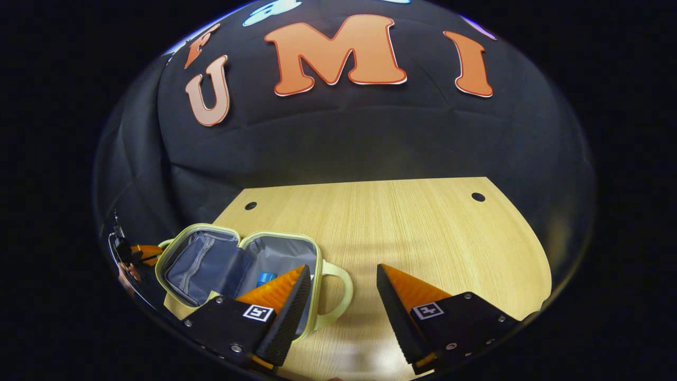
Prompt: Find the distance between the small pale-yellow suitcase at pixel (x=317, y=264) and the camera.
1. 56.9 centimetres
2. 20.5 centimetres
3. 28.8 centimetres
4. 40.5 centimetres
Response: 3

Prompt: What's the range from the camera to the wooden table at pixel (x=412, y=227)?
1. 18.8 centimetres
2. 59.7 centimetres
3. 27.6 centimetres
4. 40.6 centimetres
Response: 4

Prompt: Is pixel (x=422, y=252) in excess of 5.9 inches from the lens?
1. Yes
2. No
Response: 1

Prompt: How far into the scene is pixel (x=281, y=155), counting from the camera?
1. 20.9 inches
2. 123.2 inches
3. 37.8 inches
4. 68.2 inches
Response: 1

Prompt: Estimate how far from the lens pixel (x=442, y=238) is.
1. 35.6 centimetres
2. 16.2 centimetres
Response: 1

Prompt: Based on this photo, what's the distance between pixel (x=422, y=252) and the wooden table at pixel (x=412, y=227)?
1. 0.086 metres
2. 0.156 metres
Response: 1

